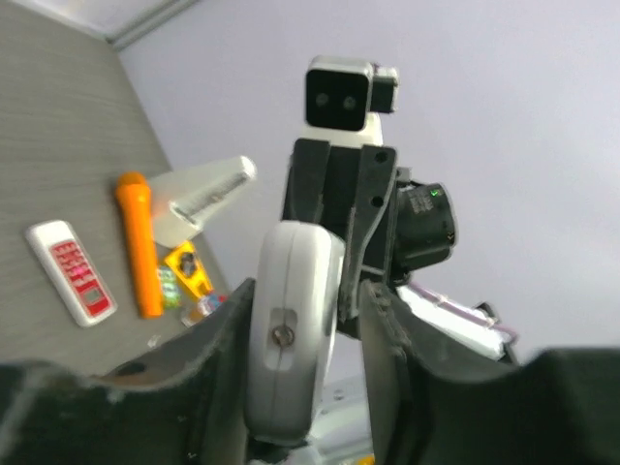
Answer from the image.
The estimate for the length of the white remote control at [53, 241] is 5.3 inches.
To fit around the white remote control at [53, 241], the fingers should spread 2.1 inches.
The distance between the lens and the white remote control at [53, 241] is 19.6 inches.
